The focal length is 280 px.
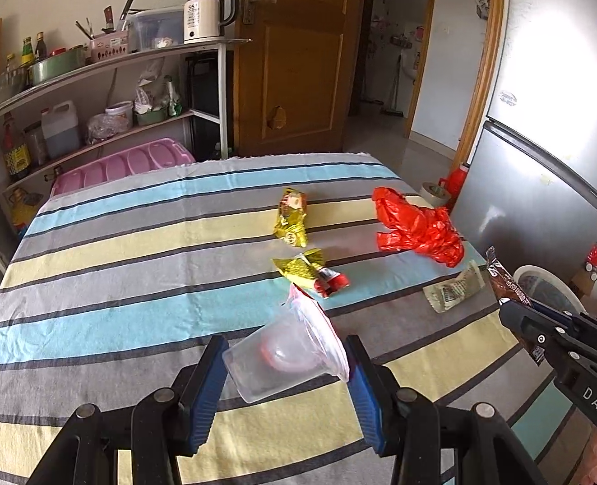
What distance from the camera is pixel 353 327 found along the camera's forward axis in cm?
20.5

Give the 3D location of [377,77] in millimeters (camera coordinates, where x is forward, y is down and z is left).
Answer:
(2923, -2072, -997)

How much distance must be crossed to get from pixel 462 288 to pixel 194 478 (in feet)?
0.87

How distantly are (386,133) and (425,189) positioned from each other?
1700mm

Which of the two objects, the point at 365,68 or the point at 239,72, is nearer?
the point at 239,72

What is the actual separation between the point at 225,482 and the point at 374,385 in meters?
0.12

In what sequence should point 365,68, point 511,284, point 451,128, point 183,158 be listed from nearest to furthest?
point 511,284, point 183,158, point 451,128, point 365,68

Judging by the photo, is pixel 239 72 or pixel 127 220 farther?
pixel 239 72

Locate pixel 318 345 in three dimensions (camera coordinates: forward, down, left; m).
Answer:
(0.101, 0.040, -0.008)

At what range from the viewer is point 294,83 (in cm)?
121.5

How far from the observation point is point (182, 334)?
185mm

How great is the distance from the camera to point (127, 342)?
6.72 inches

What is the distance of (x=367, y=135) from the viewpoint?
227.5 centimetres

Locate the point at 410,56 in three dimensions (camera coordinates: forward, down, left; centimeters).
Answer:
(287.8, -253.0, -151.0)

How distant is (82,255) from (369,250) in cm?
30.8

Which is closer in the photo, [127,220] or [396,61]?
[127,220]

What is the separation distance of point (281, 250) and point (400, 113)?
369.3 cm

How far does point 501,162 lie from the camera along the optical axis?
618mm

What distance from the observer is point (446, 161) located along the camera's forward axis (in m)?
2.14

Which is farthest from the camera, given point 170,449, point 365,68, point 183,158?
point 365,68

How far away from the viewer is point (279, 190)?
1.158 feet

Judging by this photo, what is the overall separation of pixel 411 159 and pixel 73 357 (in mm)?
2259

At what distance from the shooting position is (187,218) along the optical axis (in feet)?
0.96
